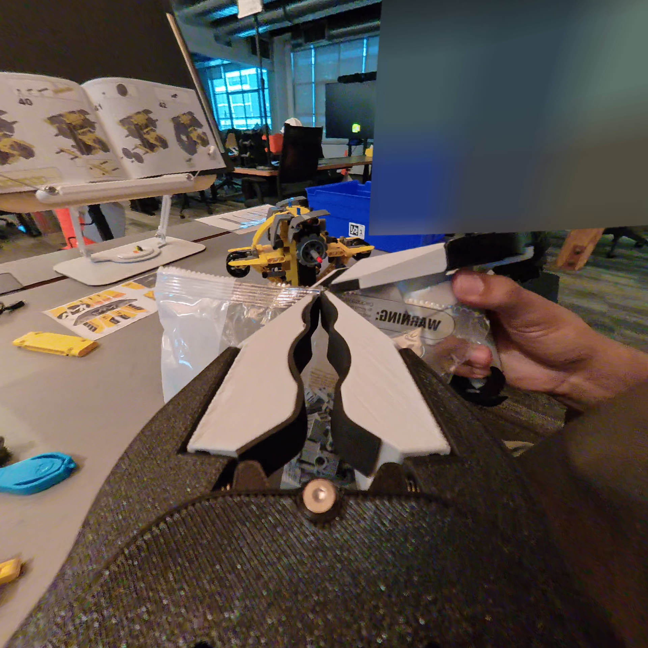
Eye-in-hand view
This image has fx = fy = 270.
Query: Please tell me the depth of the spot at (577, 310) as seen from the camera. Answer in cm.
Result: 178.8 cm.
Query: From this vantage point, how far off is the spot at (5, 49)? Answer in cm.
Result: 32.7 cm.
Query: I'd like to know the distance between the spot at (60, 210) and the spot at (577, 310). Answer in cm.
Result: 419.3 cm.
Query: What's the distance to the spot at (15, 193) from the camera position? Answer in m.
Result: 0.341 m.
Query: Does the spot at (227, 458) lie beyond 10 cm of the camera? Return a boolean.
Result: False
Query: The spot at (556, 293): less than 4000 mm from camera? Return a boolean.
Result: True
